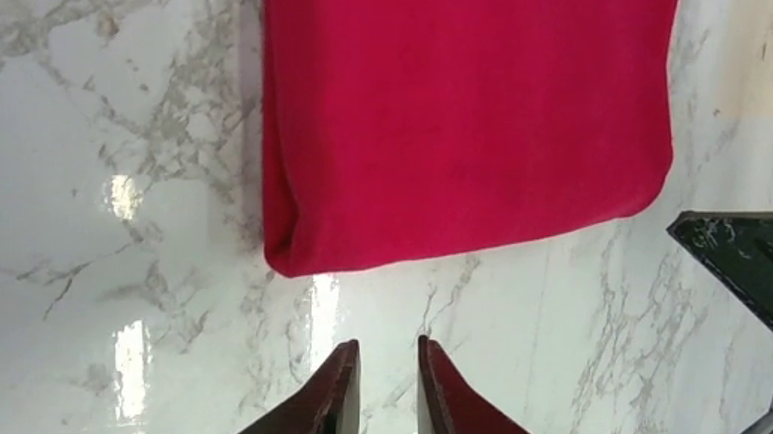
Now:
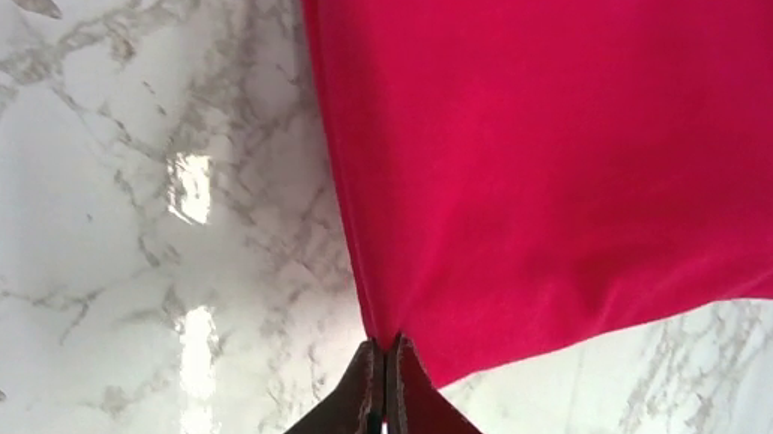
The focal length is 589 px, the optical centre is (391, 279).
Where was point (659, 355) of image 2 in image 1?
[605, 336]
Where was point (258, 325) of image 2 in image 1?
[237, 302]
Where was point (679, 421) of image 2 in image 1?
[624, 401]
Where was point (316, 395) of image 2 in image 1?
[293, 374]
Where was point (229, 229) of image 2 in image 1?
[209, 207]
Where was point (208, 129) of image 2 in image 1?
[189, 107]
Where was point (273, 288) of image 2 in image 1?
[251, 265]
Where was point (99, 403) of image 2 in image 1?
[83, 381]
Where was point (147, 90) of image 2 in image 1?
[131, 67]
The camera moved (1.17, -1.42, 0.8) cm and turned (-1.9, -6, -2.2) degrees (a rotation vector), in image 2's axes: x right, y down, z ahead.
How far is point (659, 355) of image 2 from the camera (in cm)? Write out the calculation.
In image 1: (605, 336)
Lens distortion: small
Corrected for the turn = (605, 336) rotated by (1.9, 6, 2.2) degrees = (675, 328)
Parallax in y = 328 − 355 = -27 px
Pixels from centre = 328 − 279 = 49 px
Depth = (focal length × move down − pixels from centre × move ahead) ÷ parallax = (589 × (-1.42) − 49 × 0.8) ÷ (-27) = (-836.38 − 39.2) ÷ (-27) = -875.58 ÷ (-27) = 32.4 cm
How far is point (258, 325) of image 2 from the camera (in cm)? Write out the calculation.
In image 1: (237, 302)
Lens distortion: small
Corrected for the turn = (237, 302) rotated by (1.9, 6, 2.2) degrees = (301, 278)
Parallax in y = 278 − 325 = -47 px
Pixels from centre = 278 − 279 = -1 px
Depth = (focal length × move down − pixels from centre × move ahead) ÷ parallax = (589 × (-1.42) − (-1) × 0.8) ÷ (-47) = (-836.38 − (-0.8)) ÷ (-47) = -835.58 ÷ (-47) = 17.8 cm
